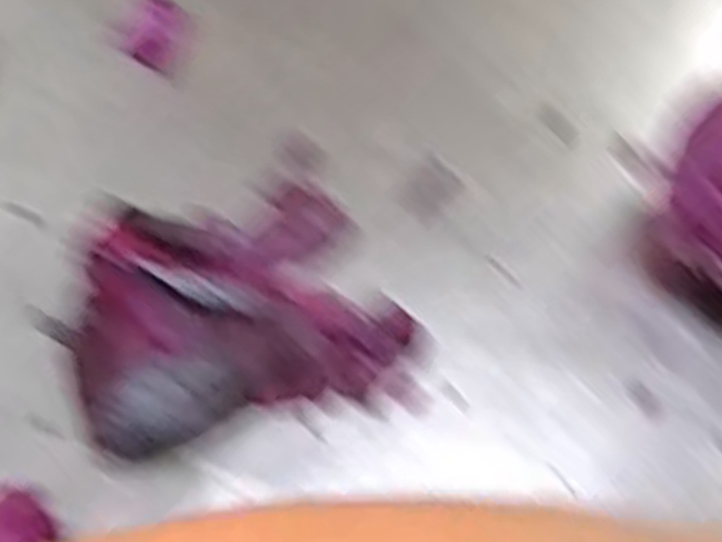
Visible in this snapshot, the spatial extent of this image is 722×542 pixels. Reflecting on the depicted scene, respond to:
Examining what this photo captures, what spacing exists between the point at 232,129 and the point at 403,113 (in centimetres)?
10.4

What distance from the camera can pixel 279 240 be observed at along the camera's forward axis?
0.622 meters

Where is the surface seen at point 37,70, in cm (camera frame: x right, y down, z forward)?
(-19.7, -12.2, 68.0)

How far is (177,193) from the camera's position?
63.3cm

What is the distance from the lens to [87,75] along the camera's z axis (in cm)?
67.8

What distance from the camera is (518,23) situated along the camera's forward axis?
708 millimetres

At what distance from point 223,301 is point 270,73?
184mm

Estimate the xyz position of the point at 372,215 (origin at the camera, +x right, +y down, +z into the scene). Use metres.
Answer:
(0.007, -0.032, 0.632)

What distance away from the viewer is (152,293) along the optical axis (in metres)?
0.577

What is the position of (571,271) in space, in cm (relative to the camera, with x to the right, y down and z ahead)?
(11.9, 0.0, 62.4)

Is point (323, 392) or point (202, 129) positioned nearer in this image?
point (323, 392)

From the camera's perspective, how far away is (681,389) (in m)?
0.594

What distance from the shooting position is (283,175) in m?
0.641

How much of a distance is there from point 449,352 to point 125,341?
0.175 metres

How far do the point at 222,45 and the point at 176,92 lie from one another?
4.9 cm

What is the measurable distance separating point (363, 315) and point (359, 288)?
0.018m

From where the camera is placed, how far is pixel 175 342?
56.2 centimetres

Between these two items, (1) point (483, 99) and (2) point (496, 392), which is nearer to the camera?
(2) point (496, 392)

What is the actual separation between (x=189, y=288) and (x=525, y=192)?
20.1 cm

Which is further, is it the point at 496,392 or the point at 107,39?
the point at 107,39

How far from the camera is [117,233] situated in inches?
23.52
